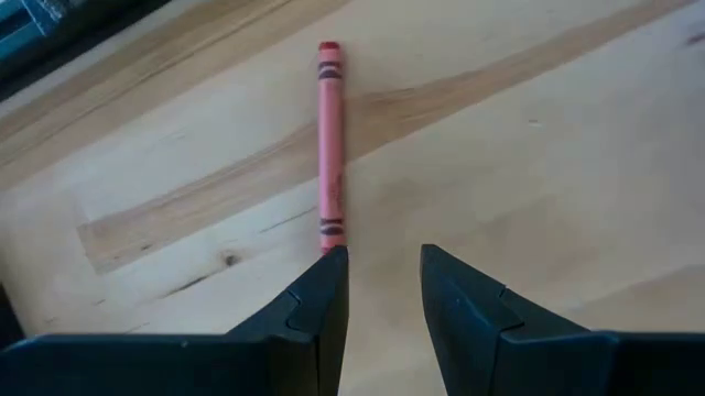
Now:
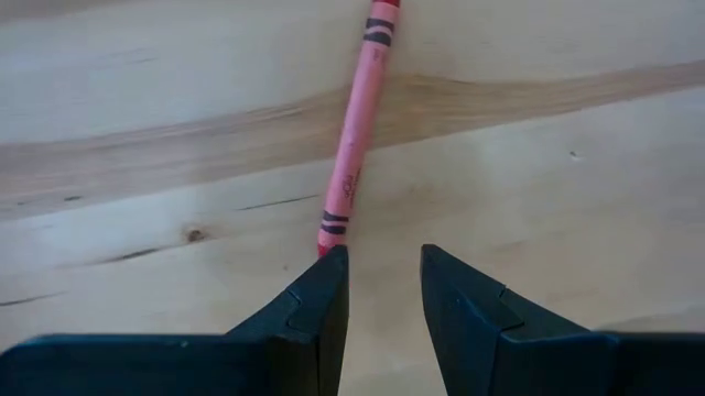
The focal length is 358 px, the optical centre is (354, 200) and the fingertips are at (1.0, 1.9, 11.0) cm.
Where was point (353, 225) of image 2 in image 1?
[348, 226]
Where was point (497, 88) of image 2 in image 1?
[441, 85]
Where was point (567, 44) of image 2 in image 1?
[489, 34]
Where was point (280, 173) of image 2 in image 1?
[284, 195]
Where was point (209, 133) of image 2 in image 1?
[228, 178]
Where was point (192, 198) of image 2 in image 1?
[223, 230]
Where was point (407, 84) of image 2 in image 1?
[364, 102]
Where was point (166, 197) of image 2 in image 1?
[205, 233]
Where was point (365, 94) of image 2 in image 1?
[329, 119]
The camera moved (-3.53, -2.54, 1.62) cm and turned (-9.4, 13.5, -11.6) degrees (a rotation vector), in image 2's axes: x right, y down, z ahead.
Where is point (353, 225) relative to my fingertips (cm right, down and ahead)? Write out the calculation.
Match in image 1: (348, 226)
Lens distortion: small
Corrected for the turn = (348, 226) rotated by (9.4, -13.5, 11.6) degrees = (263, 157)
Shift in x = 263 − 353 = -90 px
Pixels from centre = 263 − 354 = -91 px
Depth = (focal length × move right − pixels from centre × move ahead) ÷ shift = (358 × (-3.53) − (-91) × 1.62) ÷ (-90) = (-1263.74 − (-147.42)) ÷ (-90) = -1116.32 ÷ (-90) = 12.4 cm
Right of the camera = (x − centre x) × depth ÷ focal length = (353 − 354) × 12.4 ÷ 358 = 0.0 cm
Down from the camera = (y − centre y) × depth ÷ focal length = (225 − 200) × 12.4 ÷ 358 = 0.9 cm
From the fingertips = (right, down, depth) − fingertips = (0.0, 0.9, 12.4) − (1.0, 1.9, 11.0) = (-1.0, -1.0, 1.4) cm
Would the fingertips close on that exact spot? no
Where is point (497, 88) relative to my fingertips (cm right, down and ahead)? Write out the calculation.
Match in image 1: (441, 85)
Lens distortion: small
Corrected for the turn = (441, 85) rotated by (9.4, -13.5, 11.6) degrees = (386, 34)
Shift in x = 386 − 497 = -111 px
Pixels from centre = 386 − 354 = 32 px
Depth = (focal length × move right − pixels from centre × move ahead) ÷ shift = (358 × (-3.53) − 32 × 1.62) ÷ (-111) = (-1263.74 − 51.84) ÷ (-111) = -1315.58 ÷ (-111) = 11.9 cm
Right of the camera = (x − centre x) × depth ÷ focal length = (497 − 354) × 11.9 ÷ 358 = 4.8 cm
Down from the camera = (y − centre y) × depth ÷ focal length = (88 − 200) × 11.9 ÷ 358 = -3.7 cm
From the fingertips = (right, down, depth) − fingertips = (4.8, -3.7, 11.9) − (1.0, 1.9, 11.0) = (3.8, -5.6, 0.9) cm
Would the fingertips close on that exact spot? no
